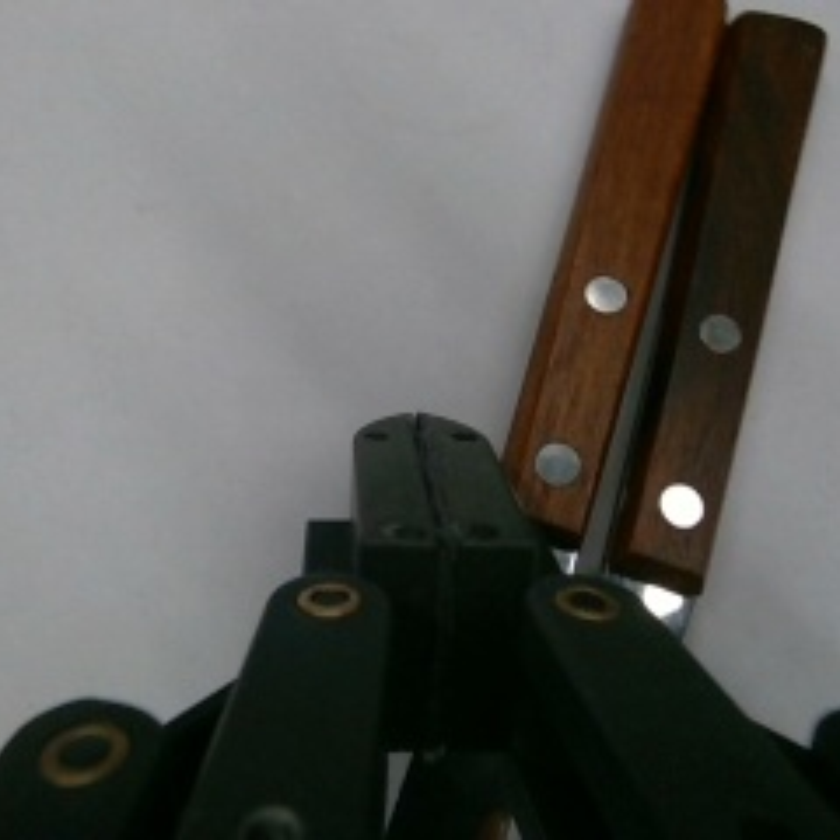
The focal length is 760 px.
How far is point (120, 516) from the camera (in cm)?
11.0
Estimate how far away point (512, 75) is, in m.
0.13
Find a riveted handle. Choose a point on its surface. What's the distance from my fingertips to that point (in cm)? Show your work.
Where the fingertips would meet: at (395, 464), depth ≈ 11.2 cm
Riveted handle: at (565, 421), depth ≈ 10.5 cm
Forward = object depth - fingertip depth = 10.5 - 11.2 = -0.7 cm
Right of the fingertips ≈ 2.3 cm
Down from the fingertips ≈ -0.6 cm
Straight-line distance = sqrt(forward^2 + right^2 + down^2) = sqrt((-0.7)^2 + 2.3^2 + (-0.6)^2) = 2.5 cm
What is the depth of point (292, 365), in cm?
11.7
